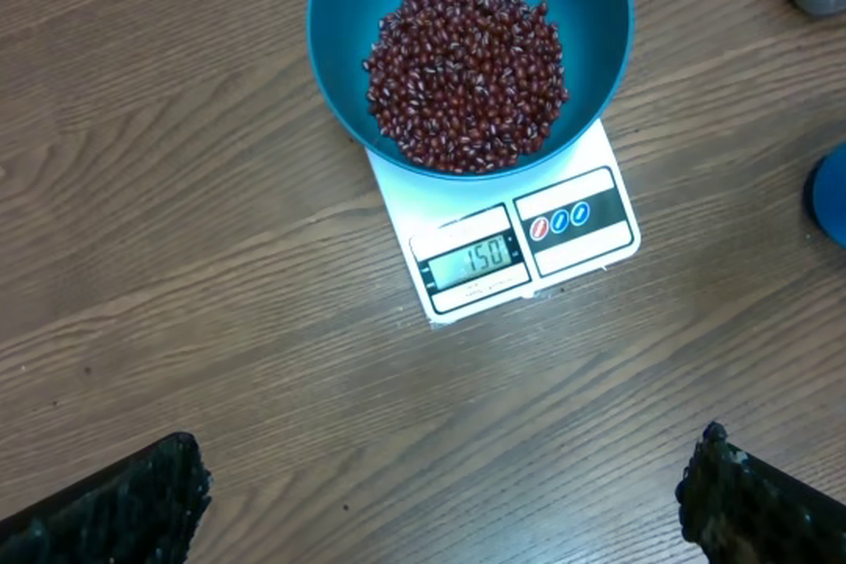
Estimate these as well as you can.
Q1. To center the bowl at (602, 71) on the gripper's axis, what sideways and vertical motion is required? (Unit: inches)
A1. right by 3.3 in, up by 2.1 in

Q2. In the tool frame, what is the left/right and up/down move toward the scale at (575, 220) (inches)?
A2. right by 3.2 in, down by 1.5 in

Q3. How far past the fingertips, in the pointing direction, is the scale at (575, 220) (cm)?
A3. ~25.1 cm

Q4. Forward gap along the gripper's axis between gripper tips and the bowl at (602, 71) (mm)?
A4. ~237 mm

